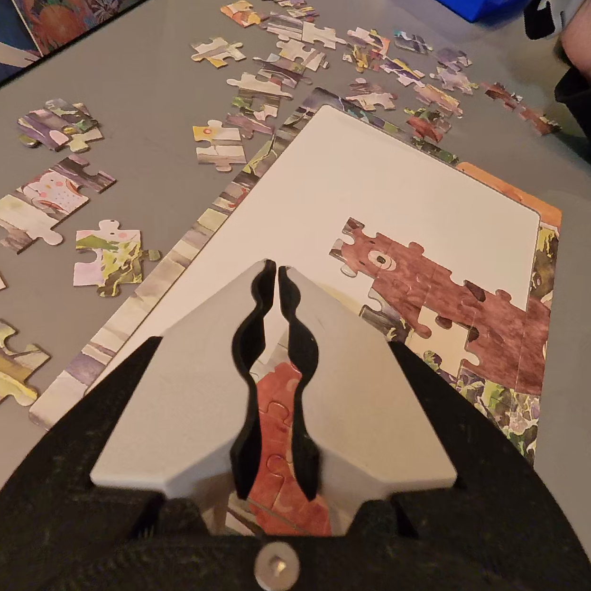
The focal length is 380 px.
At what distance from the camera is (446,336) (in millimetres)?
221

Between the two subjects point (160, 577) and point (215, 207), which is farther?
point (215, 207)

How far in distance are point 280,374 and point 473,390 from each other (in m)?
0.106

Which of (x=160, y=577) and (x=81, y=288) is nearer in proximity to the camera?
(x=160, y=577)

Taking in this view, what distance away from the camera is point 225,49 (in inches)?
12.32

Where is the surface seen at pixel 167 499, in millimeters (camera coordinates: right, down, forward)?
(-21, 34, 61)

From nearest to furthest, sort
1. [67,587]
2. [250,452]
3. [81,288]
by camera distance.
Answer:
1. [67,587]
2. [250,452]
3. [81,288]

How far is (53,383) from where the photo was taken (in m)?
0.159

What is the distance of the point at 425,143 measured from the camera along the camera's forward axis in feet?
1.018

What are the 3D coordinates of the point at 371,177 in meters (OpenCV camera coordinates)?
(0.053, -0.083, 0.275)

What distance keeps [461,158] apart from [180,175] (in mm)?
220

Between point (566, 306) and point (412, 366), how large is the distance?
22.5cm

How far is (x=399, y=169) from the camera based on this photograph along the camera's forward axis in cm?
28.7

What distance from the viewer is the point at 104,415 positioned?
74mm

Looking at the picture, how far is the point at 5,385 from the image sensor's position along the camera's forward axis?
0.507ft

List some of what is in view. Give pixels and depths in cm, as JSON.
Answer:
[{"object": "grey table", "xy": [148, 87], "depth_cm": 26.9}]

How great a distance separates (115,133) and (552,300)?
11.86 inches

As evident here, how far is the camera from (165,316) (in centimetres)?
18.7
